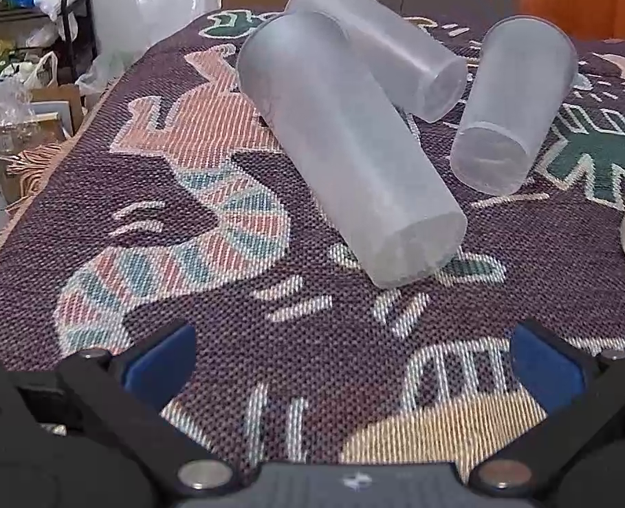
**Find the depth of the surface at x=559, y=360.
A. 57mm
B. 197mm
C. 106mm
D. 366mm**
C

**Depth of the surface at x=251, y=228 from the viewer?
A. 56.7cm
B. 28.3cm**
B

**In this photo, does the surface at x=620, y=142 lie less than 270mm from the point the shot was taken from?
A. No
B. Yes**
A

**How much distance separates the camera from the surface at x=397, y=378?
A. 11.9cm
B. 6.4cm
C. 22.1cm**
C

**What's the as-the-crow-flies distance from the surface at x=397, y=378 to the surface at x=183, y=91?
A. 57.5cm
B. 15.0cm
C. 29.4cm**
C

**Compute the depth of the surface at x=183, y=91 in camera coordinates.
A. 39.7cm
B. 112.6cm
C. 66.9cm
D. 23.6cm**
A

